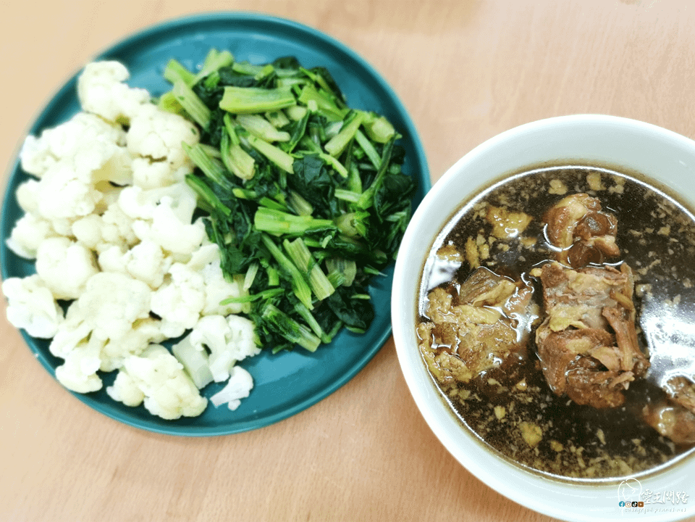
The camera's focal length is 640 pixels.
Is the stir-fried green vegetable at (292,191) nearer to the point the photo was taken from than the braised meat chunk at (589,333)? no
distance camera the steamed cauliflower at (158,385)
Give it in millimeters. 333 mm
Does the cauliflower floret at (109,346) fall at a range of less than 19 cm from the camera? no
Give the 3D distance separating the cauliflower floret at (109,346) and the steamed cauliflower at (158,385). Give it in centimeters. 3.7 cm
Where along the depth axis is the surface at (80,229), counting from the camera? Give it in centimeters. 34.8 cm
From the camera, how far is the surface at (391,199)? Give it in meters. 0.350 m
